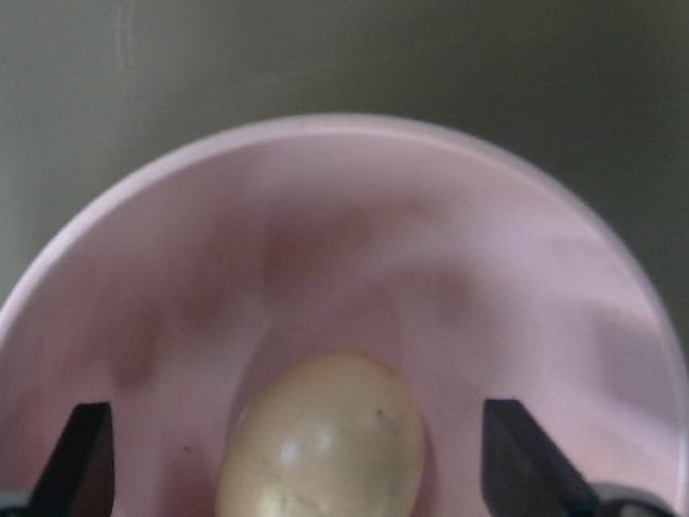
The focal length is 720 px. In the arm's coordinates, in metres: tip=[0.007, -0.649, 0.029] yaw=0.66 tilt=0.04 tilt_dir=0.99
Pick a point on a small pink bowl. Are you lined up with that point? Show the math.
Small pink bowl: pixel (127, 260)
Going straight down, the gripper lands at: (294, 429)
Offset right in the image ≈ -0.034 m
Offset up in the image ≈ 0.041 m
Image right, in the arm's axes = (cos(yaw), sin(yaw)) = (cos(0.66), sin(0.66)) = (0.790, 0.613)
Image up, in the arm's axes = (-sin(yaw), cos(yaw)) = (-0.613, 0.790)
Move = offset right × image right + offset up × image up = -0.034 × (0.790, 0.613) + 0.041 × (-0.613, 0.790) = (-0.052, 0.012) m
New position = tip + move = (0.007, -0.649) + (-0.052, 0.012) = (-0.045, -0.637) m
Distance to move = √((-0.052)² + 0.012²) = 0.053 m
Lined up (within 0.02 m)? 0.053 ≥ 0.02, so no
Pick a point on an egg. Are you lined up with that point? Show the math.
Egg: pixel (325, 449)
Going straight down, the gripper lands at: (294, 429)
Offset right in the image ≈ 0.006 m
Offset up in the image ≈ 0.001 m
Image right, in the arm's axes = (cos(yaw), sin(yaw)) = (cos(0.66), sin(0.66)) = (0.790, 0.613)
Image up, in the arm's axes = (-sin(yaw), cos(yaw)) = (-0.613, 0.790)
Move = offset right × image right + offset up × image up = 0.006 × (0.790, 0.613) + 0.001 × (-0.613, 0.790) = (0.004, 0.004) m
New position = tip + move = (0.007, -0.649) + (0.004, 0.004) = (0.011, -0.645) m
Distance to move = √(0.004² + 0.004²) = 0.006 m
Lined up (within 0.02 m)? 0.006 < 0.02, so yes
